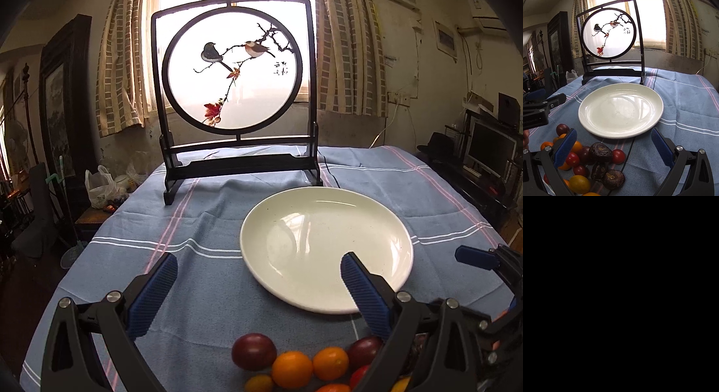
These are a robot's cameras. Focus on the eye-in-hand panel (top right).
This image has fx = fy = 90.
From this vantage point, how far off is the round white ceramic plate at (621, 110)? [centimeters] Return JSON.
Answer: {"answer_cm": 28.4}
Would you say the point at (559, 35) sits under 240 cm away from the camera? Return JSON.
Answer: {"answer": true}
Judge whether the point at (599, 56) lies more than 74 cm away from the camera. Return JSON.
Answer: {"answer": false}
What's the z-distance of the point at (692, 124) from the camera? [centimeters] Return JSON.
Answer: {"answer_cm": 20.3}
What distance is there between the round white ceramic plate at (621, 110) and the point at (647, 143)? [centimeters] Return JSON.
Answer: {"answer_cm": 13.4}
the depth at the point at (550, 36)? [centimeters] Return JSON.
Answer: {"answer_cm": 112.0}
